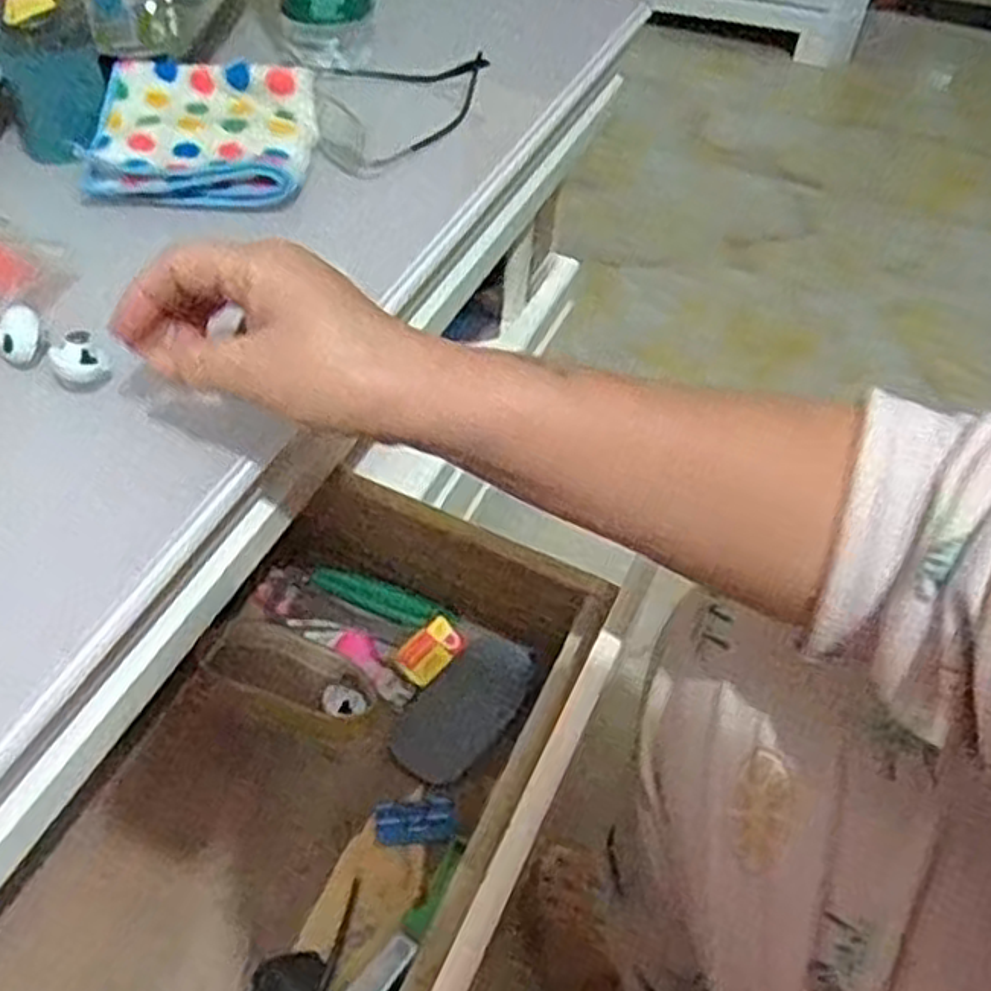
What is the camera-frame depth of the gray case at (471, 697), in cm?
56.4
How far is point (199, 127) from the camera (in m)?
0.562
